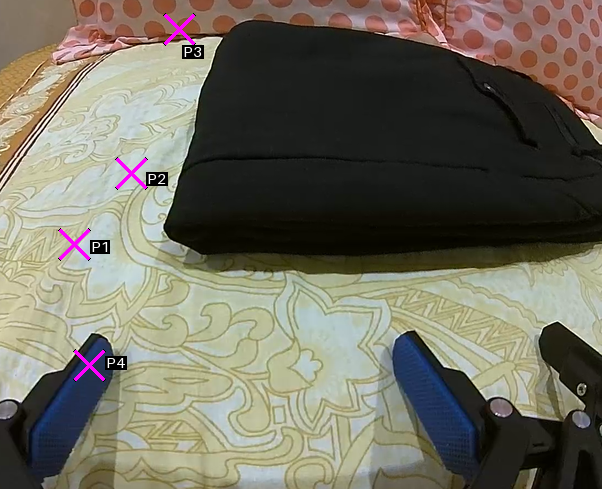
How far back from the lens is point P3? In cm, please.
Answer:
33.2
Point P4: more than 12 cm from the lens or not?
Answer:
no
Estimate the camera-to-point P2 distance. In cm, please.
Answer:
16.5
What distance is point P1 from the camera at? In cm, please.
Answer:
13.0
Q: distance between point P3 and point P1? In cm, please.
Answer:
33.5
